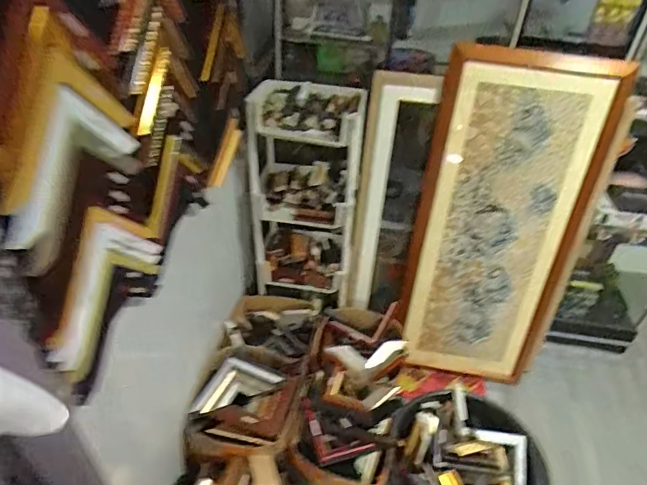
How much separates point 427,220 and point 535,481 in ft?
2.77

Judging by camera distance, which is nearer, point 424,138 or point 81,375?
point 81,375

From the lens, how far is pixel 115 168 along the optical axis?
702 millimetres

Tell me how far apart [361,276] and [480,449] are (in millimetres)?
659

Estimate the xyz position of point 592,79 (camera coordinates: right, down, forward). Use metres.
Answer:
(0.756, -0.460, 1.300)

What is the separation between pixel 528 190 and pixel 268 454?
42.91 inches

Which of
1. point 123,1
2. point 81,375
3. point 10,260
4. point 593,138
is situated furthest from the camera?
point 593,138

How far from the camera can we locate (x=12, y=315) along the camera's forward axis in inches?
23.44

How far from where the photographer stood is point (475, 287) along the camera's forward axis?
1.59 meters

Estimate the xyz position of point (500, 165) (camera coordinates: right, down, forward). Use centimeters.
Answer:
(53.8, -23.5, 140.8)

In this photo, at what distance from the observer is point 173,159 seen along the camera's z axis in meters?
0.91

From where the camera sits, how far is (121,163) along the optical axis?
28.11 inches

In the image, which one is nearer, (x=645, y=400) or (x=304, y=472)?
(x=304, y=472)

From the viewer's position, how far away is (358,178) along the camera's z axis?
1496 mm

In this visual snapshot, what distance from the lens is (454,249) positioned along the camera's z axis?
5.064 feet

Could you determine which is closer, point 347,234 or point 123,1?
point 123,1

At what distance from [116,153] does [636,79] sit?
1.38 metres

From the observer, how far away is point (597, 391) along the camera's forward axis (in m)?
1.85

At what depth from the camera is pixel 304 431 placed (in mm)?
1261

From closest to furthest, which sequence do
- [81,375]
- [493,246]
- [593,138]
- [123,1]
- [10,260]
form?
[10,260], [123,1], [81,375], [593,138], [493,246]

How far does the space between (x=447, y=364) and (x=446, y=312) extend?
0.23 meters

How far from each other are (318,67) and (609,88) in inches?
34.26

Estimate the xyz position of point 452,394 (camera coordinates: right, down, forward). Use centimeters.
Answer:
(42.0, 49.5, 150.0)
